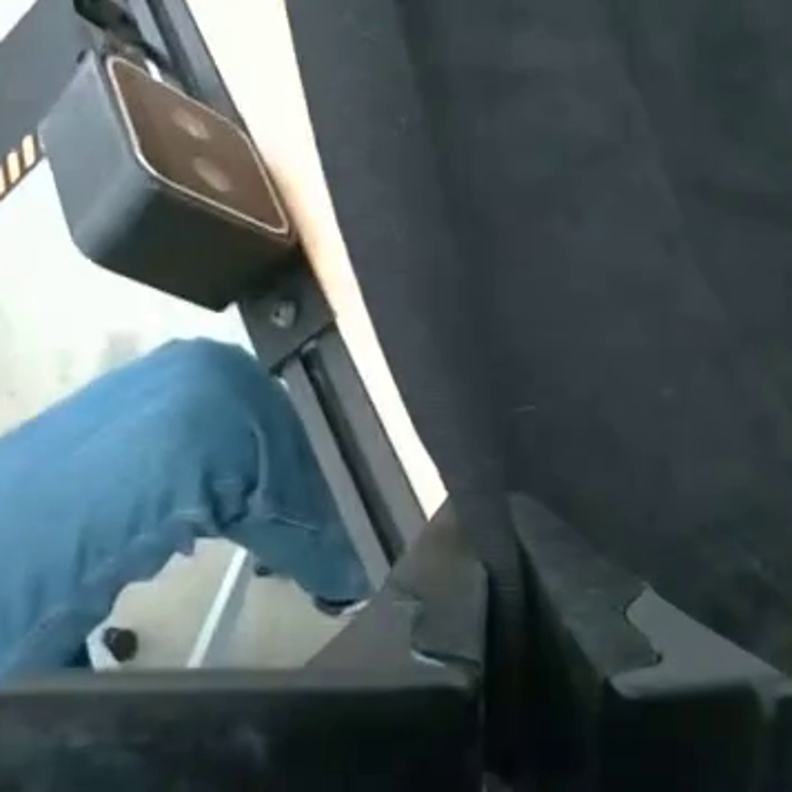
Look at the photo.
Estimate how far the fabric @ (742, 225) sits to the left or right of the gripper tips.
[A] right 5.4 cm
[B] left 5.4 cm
A
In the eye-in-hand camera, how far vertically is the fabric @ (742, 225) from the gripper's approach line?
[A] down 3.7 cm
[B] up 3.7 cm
B
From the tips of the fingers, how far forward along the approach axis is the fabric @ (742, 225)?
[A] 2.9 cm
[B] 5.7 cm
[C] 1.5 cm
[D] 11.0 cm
B
